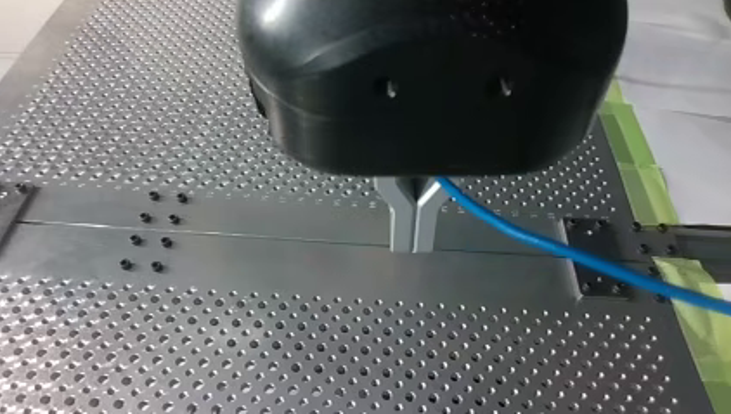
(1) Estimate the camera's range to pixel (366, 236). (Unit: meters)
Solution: 0.554 meters.
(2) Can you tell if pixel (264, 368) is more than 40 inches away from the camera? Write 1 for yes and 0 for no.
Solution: 0
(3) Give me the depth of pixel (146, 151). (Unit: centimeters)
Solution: 62.2 centimeters.
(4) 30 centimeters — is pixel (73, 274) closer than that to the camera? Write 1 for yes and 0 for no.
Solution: 0
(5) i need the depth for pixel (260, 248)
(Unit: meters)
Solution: 0.538 meters.
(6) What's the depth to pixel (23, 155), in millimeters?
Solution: 609 millimeters.
